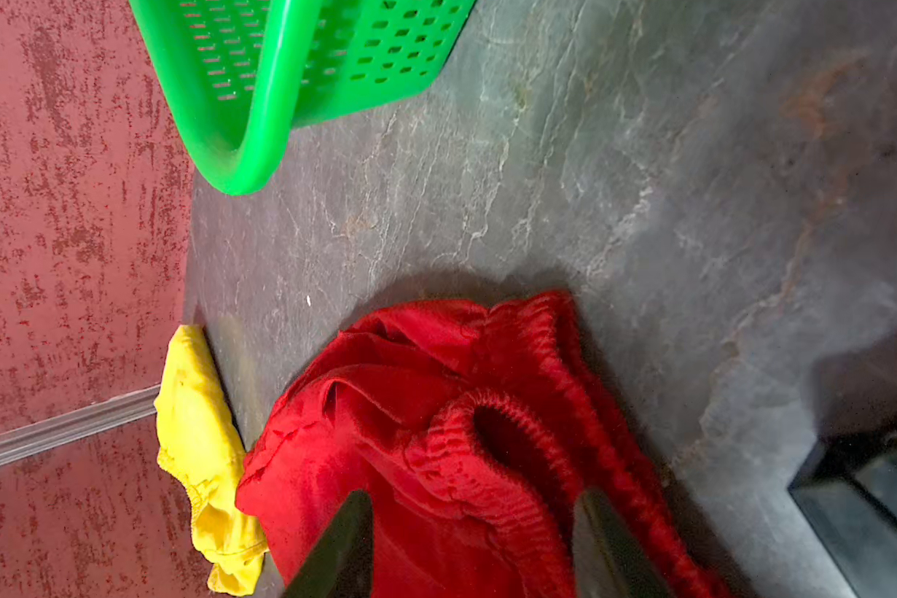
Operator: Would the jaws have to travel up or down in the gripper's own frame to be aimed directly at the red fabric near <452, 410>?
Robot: Down.
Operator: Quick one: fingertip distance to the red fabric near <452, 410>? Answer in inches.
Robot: Approximately 3.5 inches.
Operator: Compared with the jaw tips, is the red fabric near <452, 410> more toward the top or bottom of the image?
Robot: Top.
